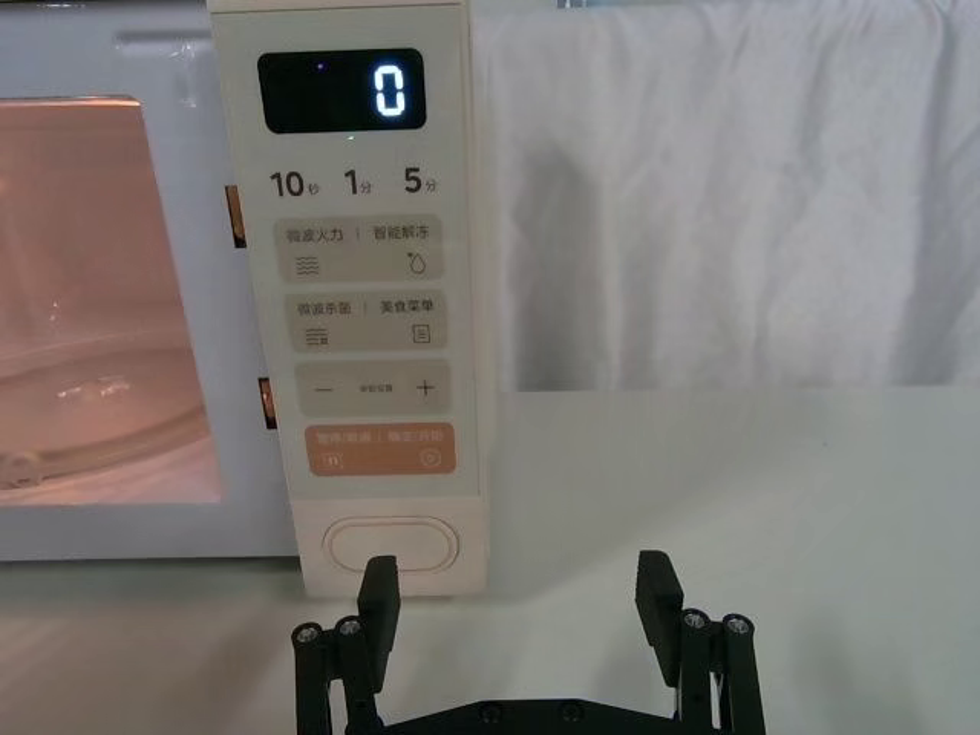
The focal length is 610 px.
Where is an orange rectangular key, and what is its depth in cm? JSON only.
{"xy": [385, 447], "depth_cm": 23.9}
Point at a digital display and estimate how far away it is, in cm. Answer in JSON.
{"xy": [340, 91], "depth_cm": 19.2}
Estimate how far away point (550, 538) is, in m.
0.33
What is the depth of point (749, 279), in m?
0.55
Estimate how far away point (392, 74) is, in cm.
19.0
